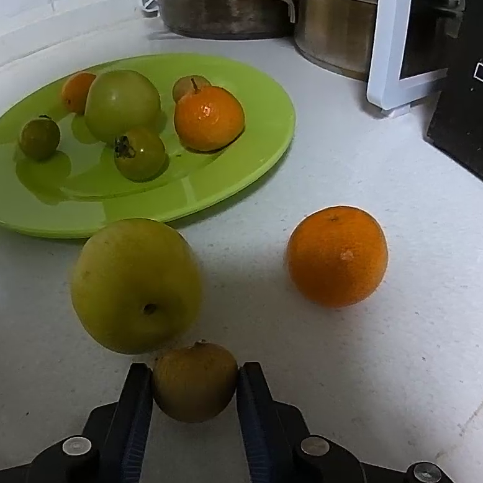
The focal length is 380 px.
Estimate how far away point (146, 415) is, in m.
0.103
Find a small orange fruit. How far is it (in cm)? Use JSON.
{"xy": [335, 254], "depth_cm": 13.4}
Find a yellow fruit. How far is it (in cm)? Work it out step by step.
Pixel: (194, 380)
Edge pixels: (194, 344), (194, 422)
Size in pixels = 422 − 344 = 78 px
Physical size ≈ 2.4 cm
Depth = focal length × physical size / size in pixels = 380 × 2.4 / 78 = 11.7 cm
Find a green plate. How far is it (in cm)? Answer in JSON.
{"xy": [69, 195], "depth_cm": 20.6}
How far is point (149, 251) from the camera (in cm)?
12.4
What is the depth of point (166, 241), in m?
0.128
